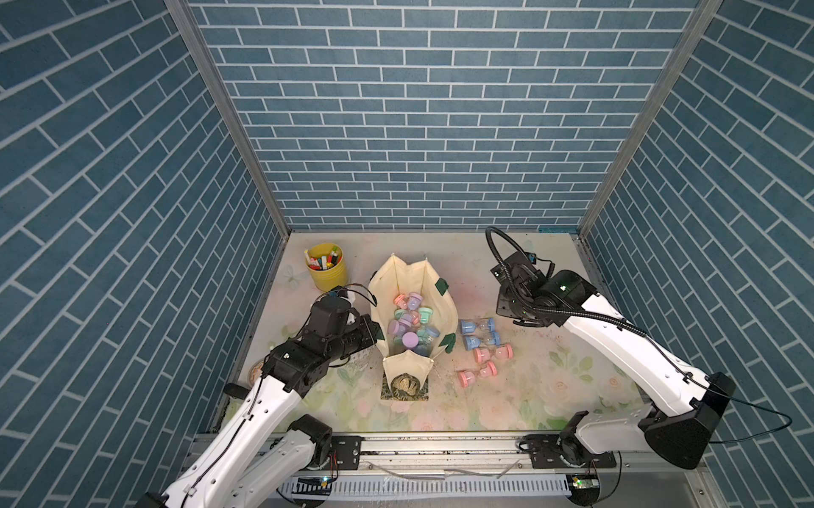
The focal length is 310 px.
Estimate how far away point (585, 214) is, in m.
1.211
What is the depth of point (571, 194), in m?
1.140
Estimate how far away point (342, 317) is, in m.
0.565
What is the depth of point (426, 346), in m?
0.856
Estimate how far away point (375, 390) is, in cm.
85.2
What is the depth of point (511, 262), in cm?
55.3
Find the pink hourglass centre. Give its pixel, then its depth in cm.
(399, 300), 96.1 cm
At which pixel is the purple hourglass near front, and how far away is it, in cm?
(394, 327), 87.4 cm
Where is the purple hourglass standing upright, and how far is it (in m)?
(410, 339), 0.837 m
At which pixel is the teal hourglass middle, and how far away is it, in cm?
(425, 312), 91.8 cm
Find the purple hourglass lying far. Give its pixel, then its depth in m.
(416, 299), 0.946 m
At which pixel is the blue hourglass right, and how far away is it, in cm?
(470, 341), 89.9 cm
